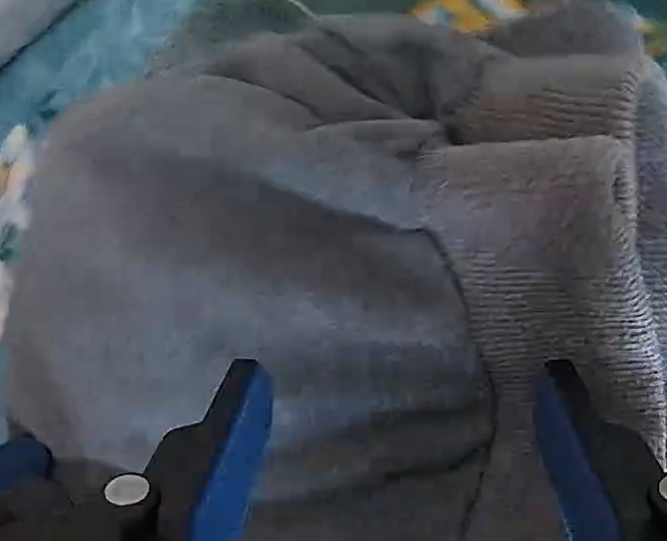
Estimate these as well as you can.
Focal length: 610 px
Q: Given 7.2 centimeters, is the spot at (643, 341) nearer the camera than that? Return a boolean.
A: false
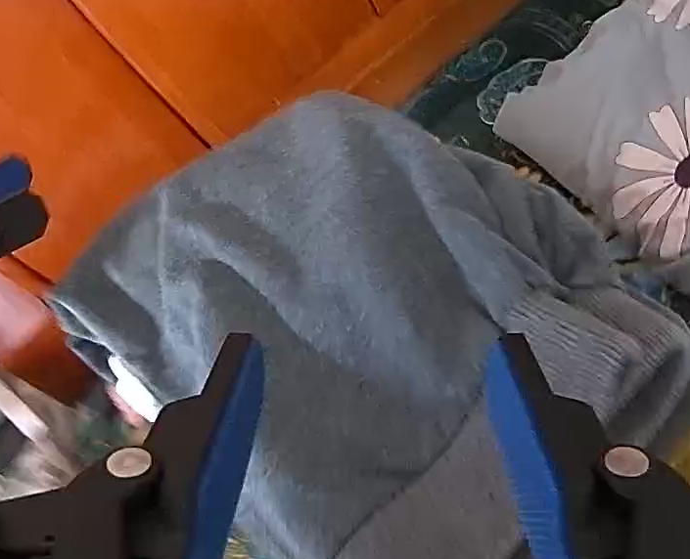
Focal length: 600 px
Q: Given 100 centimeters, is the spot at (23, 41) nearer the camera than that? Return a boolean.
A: true
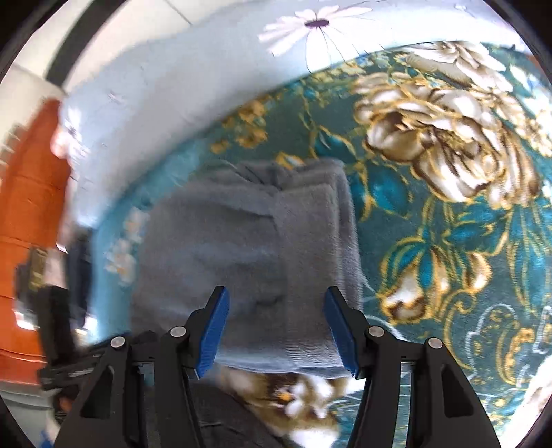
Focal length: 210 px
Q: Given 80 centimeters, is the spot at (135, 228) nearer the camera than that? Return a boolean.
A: true
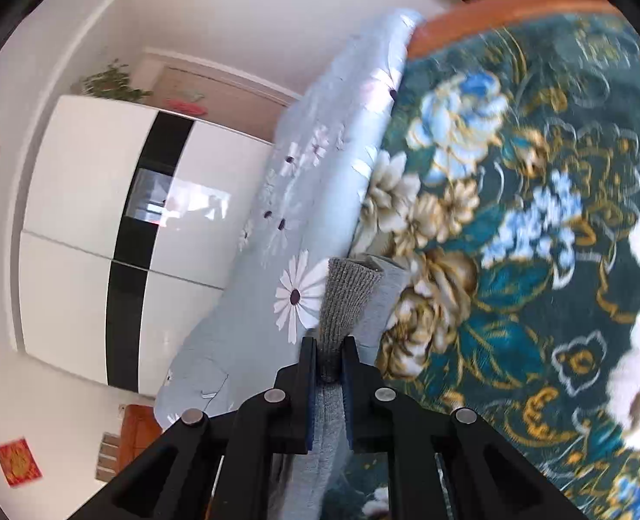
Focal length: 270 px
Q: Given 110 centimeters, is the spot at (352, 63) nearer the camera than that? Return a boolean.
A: true
